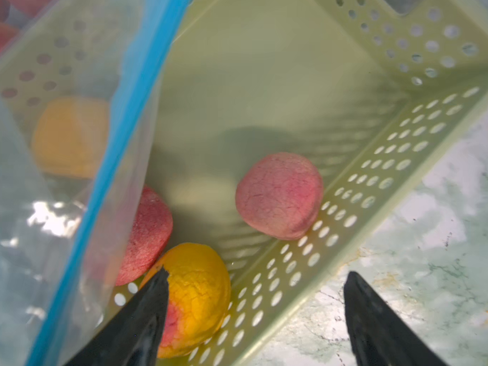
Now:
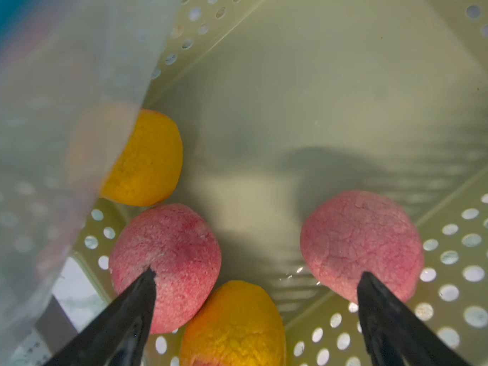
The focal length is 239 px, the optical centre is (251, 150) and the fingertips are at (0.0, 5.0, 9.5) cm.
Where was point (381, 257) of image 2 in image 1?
[284, 189]
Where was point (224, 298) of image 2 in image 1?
[174, 251]
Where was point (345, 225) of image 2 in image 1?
[260, 172]
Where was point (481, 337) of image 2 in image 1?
[348, 231]
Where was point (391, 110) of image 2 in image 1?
[305, 93]
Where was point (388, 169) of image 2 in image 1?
[307, 139]
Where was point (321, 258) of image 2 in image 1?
[244, 201]
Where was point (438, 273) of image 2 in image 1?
[337, 205]
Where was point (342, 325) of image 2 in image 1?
[274, 264]
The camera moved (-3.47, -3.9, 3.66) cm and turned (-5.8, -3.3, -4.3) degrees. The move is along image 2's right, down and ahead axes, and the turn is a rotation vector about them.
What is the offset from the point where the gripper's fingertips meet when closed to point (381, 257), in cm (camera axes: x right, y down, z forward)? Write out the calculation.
In image 1: (284, 189)
Lens distortion: small
Corrected for the turn = (284, 189) rotated by (5.8, 3.3, 4.3) degrees = (296, 168)
Parallax in y = 168 − 257 = -89 px
Pixels from centre = 168 − 150 = 18 px
Depth = (focal length × move down − pixels from centre × move ahead) ÷ parallax = (239 × (-3.9) − 18 × 3.66) ÷ (-89) = (-932.1 − 65.88) ÷ (-89) = -997.98 ÷ (-89) = 11.2 cm
Right of the camera ≈ 6.1 cm
Down from the camera ≈ 4.7 cm
From the fingertips = (right, down, depth) − fingertips = (6.1, 4.7, 11.2) − (0.0, 5.0, 9.5) = (6.1, -0.3, 1.7) cm
Between the fingers? no
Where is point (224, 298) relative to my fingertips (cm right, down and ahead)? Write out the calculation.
In image 1: (174, 251)
Lens distortion: small
Corrected for the turn = (174, 251) rotated by (5.8, 3.3, 4.3) degrees = (185, 217)
Parallax in y = 217 − 298 = -81 px
Pixels from centre = 217 − 150 = 67 px
Depth = (focal length × move down − pixels from centre × move ahead) ÷ parallax = (239 × (-3.9) − 67 × 3.66) ÷ (-81) = (-932.1 − 245.22) ÷ (-81) = -1177.32 ÷ (-81) = 14.5 cm
Right of the camera ≈ -1.7 cm
Down from the camera ≈ 8.4 cm
From the fingertips = (right, down, depth) − fingertips = (-1.7, 8.4, 14.5) − (0.0, 5.0, 9.5) = (-1.7, 3.4, 5.0) cm
Between the fingers? no
